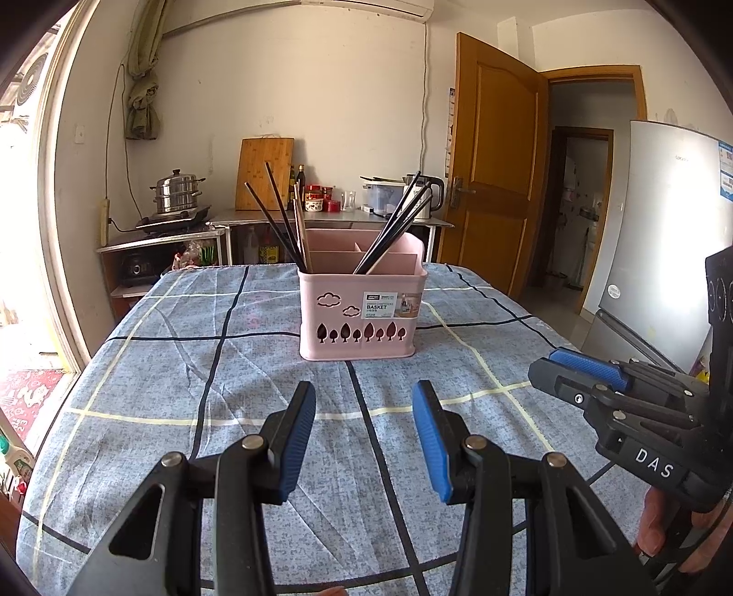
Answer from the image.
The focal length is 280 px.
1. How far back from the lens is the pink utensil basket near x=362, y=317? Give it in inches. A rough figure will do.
13 in
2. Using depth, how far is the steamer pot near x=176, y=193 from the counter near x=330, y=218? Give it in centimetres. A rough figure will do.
80 cm
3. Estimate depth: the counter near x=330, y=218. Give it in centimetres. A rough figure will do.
128 cm
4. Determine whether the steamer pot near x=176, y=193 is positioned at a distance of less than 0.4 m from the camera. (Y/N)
N
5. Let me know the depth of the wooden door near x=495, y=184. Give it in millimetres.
1419 mm
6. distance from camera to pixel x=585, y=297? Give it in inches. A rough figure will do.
89 in
